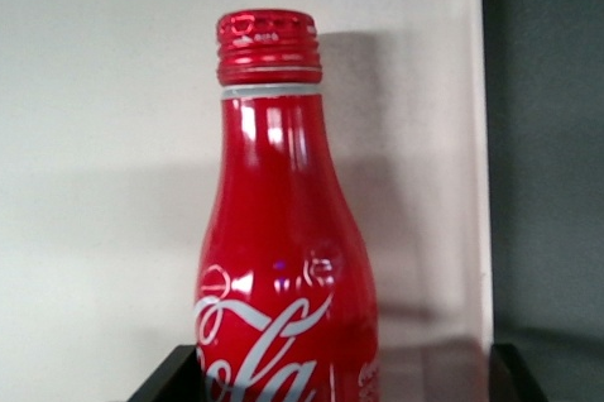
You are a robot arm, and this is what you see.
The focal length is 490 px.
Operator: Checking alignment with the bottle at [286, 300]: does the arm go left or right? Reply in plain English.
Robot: To center on the bottle at [286, 300], the arm must translate left.
